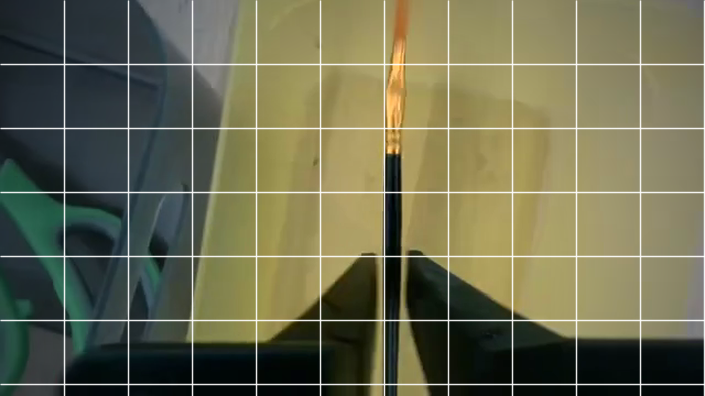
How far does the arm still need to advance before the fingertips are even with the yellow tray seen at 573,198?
5.6 centimeters
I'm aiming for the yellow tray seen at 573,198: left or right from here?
right
